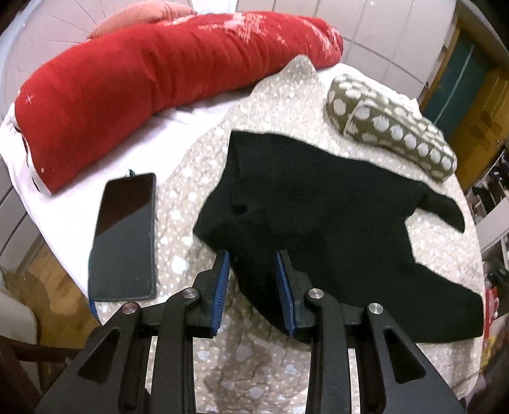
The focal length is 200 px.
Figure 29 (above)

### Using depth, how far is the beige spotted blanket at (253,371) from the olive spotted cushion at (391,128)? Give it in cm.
47.4 cm

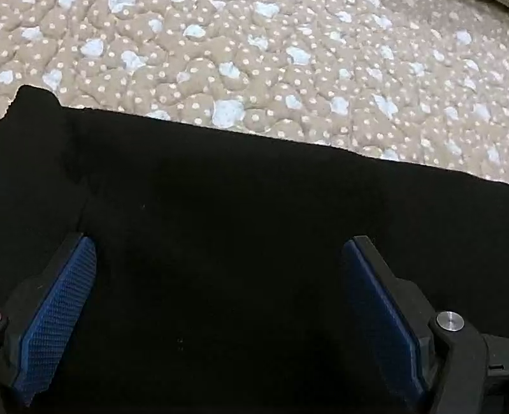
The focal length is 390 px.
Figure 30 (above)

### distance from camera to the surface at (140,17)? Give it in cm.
19.8 cm

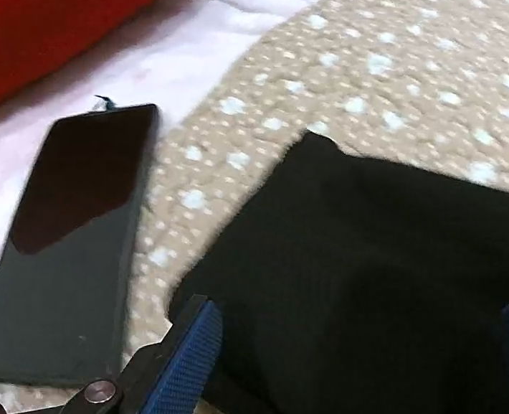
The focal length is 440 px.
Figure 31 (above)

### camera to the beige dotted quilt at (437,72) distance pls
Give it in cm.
25.3 cm

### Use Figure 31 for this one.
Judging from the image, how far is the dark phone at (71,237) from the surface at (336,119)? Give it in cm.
15.4 cm

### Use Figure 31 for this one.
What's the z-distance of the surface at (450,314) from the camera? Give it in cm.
13.9 cm

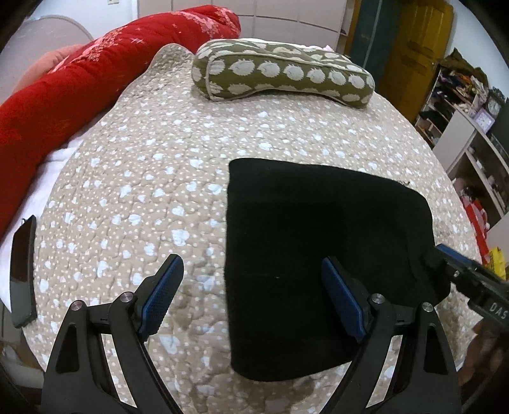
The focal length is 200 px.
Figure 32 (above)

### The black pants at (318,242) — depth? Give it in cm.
12.3 cm

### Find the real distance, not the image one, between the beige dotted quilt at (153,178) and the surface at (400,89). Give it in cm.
326.3 cm

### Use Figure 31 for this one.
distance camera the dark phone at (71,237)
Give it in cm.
19.5 cm

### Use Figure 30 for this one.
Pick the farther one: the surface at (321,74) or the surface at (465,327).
the surface at (321,74)

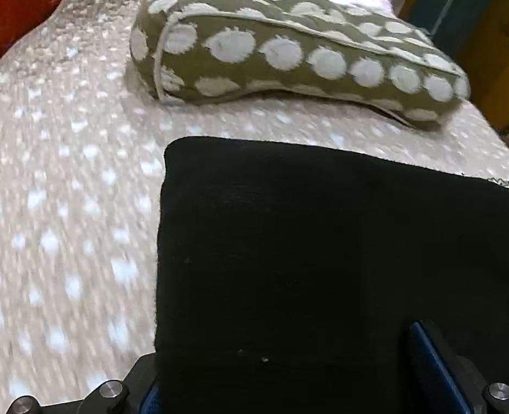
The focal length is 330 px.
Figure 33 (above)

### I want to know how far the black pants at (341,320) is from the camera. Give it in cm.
9.2 cm

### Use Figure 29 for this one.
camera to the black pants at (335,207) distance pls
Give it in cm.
24.9 cm

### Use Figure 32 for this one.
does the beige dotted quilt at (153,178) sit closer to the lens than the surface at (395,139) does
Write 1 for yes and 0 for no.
1

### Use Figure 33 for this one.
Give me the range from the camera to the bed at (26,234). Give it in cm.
18.8 cm

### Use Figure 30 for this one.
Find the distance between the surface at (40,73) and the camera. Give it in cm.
16.8 cm

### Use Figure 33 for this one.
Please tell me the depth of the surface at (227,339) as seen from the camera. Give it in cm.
8.0 cm

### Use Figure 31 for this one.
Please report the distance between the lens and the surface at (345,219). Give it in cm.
16.5 cm

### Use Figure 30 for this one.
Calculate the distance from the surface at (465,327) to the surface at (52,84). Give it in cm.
19.5 cm

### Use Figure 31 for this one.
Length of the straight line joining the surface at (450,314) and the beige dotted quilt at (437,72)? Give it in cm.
17.5 cm

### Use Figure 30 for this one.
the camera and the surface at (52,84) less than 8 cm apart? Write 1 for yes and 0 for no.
0

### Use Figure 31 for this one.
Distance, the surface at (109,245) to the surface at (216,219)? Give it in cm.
5.1 cm

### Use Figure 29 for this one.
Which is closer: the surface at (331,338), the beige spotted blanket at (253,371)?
the surface at (331,338)

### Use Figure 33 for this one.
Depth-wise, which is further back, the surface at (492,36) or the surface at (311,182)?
the surface at (492,36)

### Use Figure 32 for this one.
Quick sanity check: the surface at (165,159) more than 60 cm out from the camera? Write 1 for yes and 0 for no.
0

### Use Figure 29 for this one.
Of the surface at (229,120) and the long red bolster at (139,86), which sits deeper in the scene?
the surface at (229,120)

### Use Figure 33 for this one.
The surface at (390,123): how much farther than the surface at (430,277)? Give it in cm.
27.5 cm

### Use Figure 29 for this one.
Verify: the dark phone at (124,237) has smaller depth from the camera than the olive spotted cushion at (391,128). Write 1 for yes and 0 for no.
1

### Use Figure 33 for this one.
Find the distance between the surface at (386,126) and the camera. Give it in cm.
37.2 cm

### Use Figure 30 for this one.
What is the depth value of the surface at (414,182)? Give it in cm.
18.3 cm

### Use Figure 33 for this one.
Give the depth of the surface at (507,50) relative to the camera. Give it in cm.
203.3 cm

